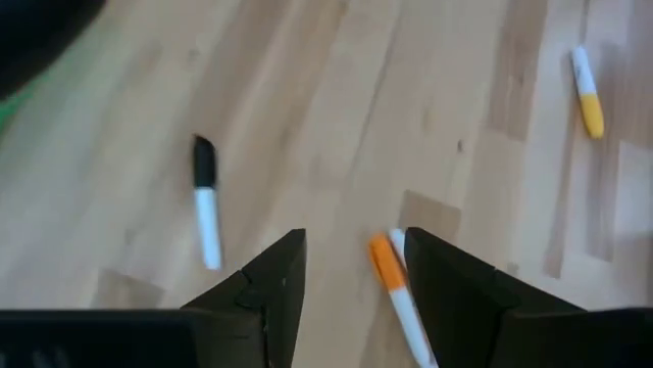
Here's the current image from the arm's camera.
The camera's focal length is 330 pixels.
Using pixel coordinates with the origin at the top-left corner, does the orange marker at (393,281) have a smaller x value than the black-capped marker at (205,199)?
Answer:
no
Suppose a calibration error shifted a marker from the orange marker at (393,281) to the black-capped marker at (205,199). In which direction is the shift, left or right?
Answer:
left
Rejecting the object shown higher in the frame, which of the black-capped marker at (205,199) or the orange marker at (393,281) would be chosen?
Answer:
the orange marker
